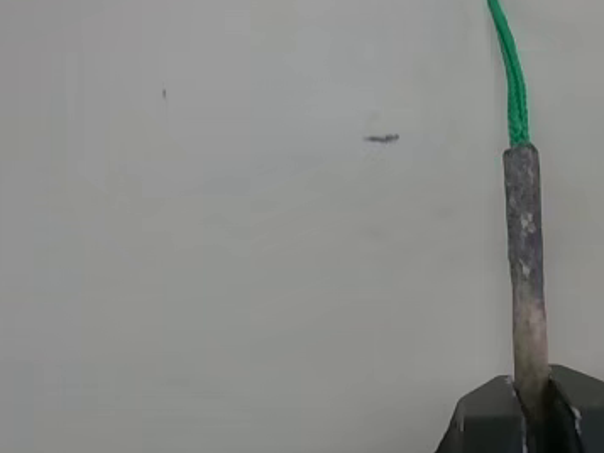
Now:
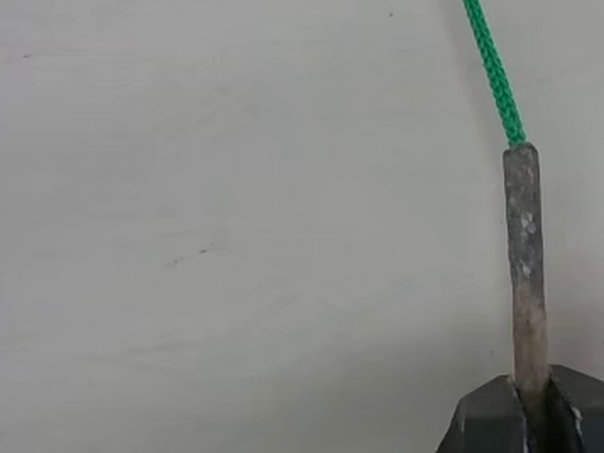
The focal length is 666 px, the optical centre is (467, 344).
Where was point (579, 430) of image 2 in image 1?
on the gripper
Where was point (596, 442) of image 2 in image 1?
on the gripper
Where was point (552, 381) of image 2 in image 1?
on the gripper
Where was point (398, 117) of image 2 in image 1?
out of view
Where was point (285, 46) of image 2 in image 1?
hidden
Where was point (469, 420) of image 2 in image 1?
on the gripper
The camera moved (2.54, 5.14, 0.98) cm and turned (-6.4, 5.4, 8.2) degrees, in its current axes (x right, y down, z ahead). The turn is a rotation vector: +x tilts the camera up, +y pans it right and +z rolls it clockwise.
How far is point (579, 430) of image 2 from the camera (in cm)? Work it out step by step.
In image 1: it moves with the camera, so can't triangulate
Estimated depth ≈ 7.4 cm
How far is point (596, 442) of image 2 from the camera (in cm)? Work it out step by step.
In image 1: it moves with the camera, so can't triangulate
Estimated depth ≈ 7.2 cm
